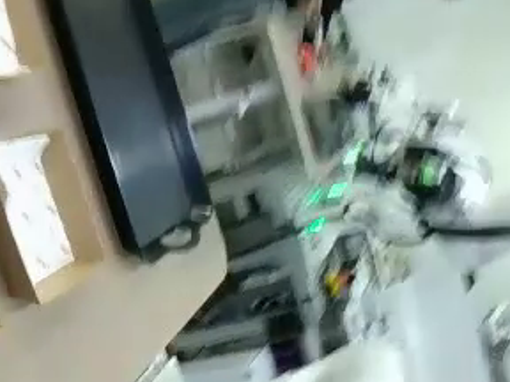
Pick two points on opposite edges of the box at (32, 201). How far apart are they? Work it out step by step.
True size ≈ 15.1 cm
Edge pixels: (12, 140), (64, 293)
Size in pixels = √((64 − 12)² + (293 − 140)²) = 162 px
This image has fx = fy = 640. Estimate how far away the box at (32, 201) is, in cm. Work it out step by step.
Depth = focal length × true size ÷ size in pixels = 640 × 15.1 ÷ 162 = 59.7 cm
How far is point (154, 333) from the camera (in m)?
0.761
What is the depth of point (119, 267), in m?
0.720
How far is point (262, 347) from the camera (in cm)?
242.7
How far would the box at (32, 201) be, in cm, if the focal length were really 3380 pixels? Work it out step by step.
Depth = focal length × true size ÷ size in pixels = 3380 × 15.1 ÷ 162 = 315.0 cm
